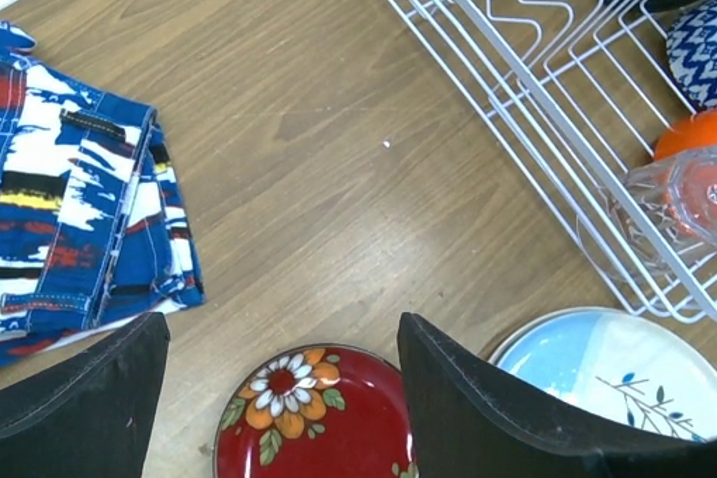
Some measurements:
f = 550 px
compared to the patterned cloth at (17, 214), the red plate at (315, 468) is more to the right in this shot.
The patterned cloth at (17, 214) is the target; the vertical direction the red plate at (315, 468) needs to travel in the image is up.
